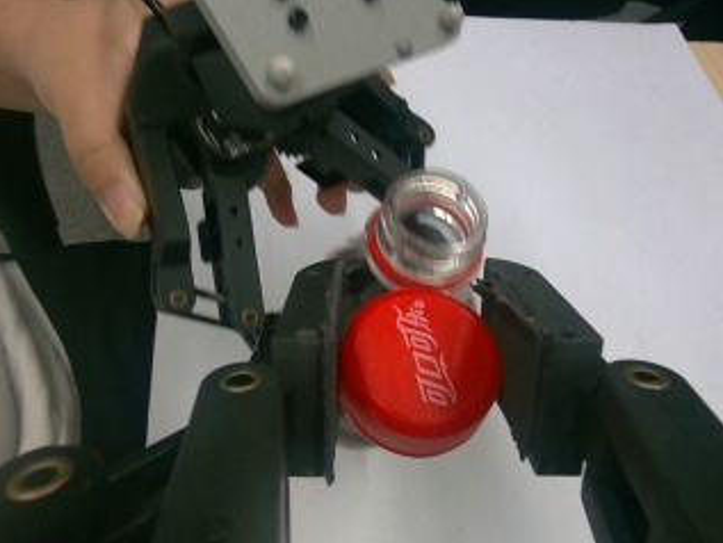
1. depth of the red cap at [416, 368]
0.086 meters
2. camera to the surface at [117, 388] distance pls
0.359 meters
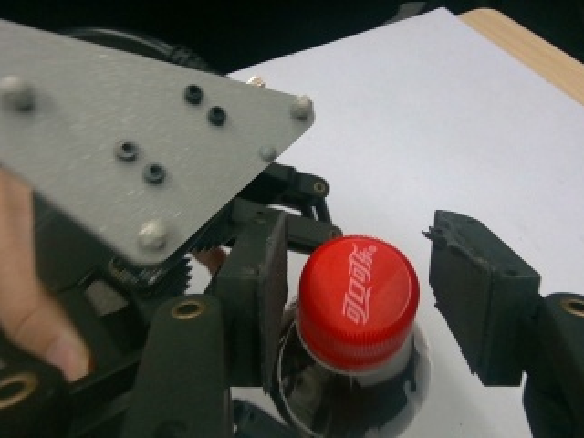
3. depth of the red cap at [358, 302]
0.083 meters
4. camera to the surface at [444, 157] distance pls
0.384 meters
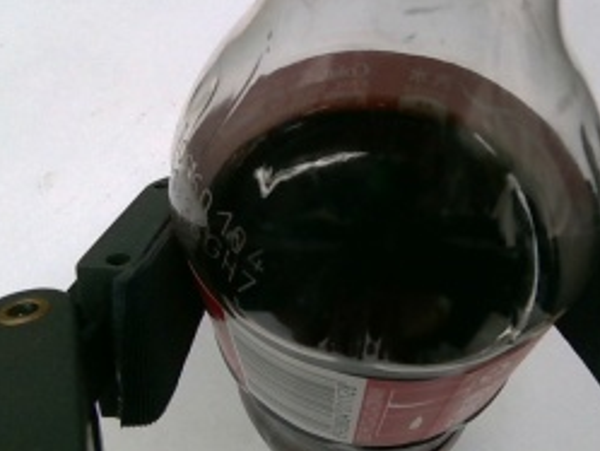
5. depth of the cola bottle at [389, 239]
0.068 meters
6. camera to the surface at [427, 68] distance pls
0.062 meters
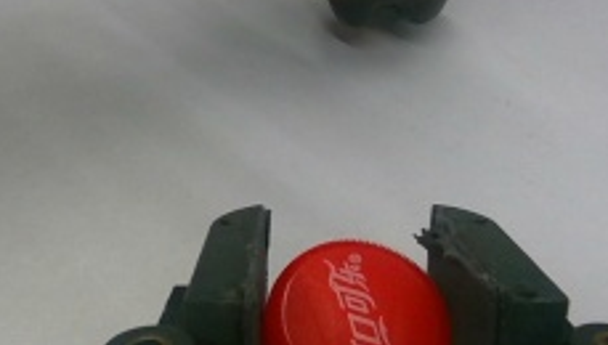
7. depth of the red screw cap at [354, 335]
0.081 meters
8. camera to the surface at [168, 104] distance pls
0.234 meters
